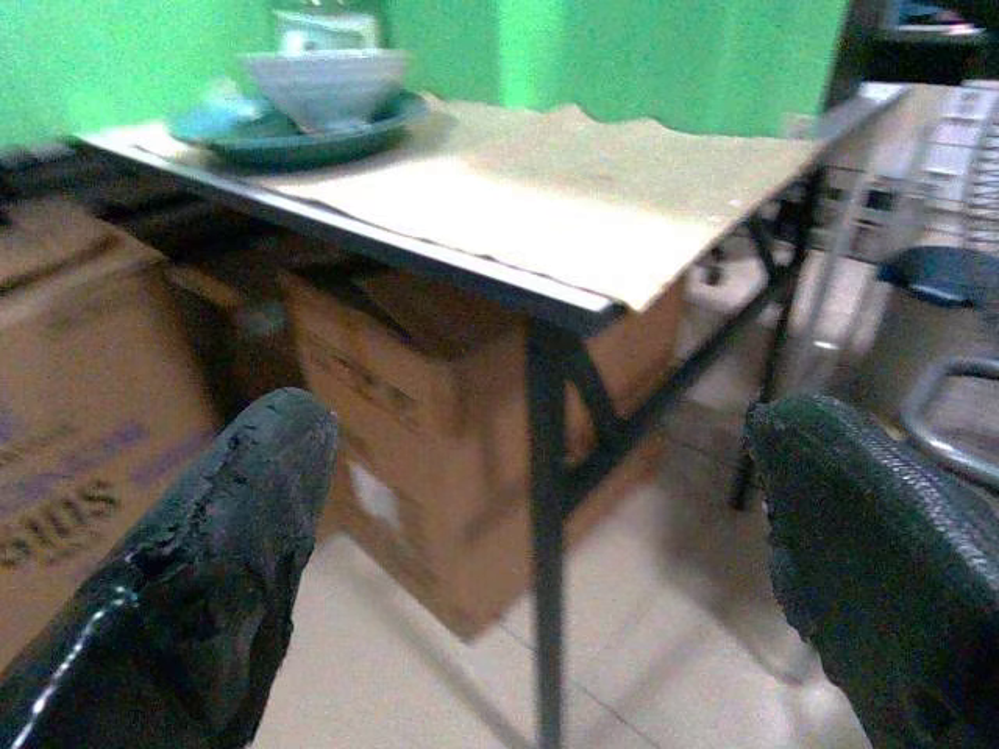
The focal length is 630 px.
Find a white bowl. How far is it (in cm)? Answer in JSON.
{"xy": [306, 94], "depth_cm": 52.4}
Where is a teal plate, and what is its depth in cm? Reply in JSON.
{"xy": [238, 124], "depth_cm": 59.8}
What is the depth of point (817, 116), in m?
0.487
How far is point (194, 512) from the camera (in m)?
0.065
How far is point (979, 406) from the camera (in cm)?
66.1
